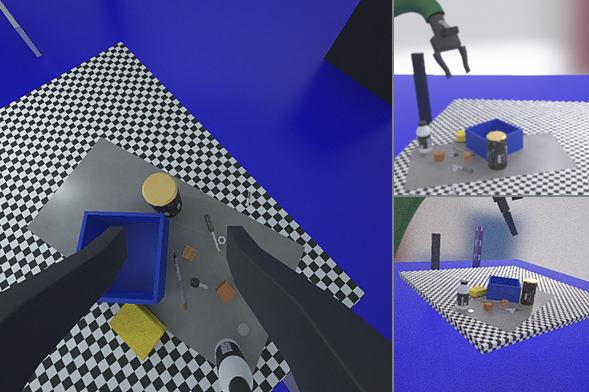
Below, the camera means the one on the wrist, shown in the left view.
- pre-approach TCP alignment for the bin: left: 10.6 centimeters / down: 16.7 centimeters
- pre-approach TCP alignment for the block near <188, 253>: right: 0.6 centimeters / down: 15.5 centimeters
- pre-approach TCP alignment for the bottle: right: 7.3 centimeters / down: 26.2 centimeters
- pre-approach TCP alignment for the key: right: 2.6 centimeters / down: 21.9 centimeters
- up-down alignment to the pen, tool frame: down: 21.4 centimeters
